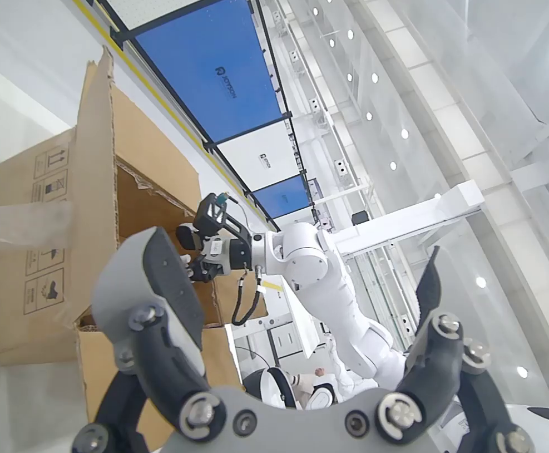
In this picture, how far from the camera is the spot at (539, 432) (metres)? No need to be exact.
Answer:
0.27 m
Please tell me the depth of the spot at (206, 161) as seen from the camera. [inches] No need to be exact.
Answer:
130 in
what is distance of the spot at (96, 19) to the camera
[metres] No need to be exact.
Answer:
1.94 m
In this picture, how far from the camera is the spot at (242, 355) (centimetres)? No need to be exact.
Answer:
237 cm
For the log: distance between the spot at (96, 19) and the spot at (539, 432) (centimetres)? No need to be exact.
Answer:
290 cm
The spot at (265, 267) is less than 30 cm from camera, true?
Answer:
no
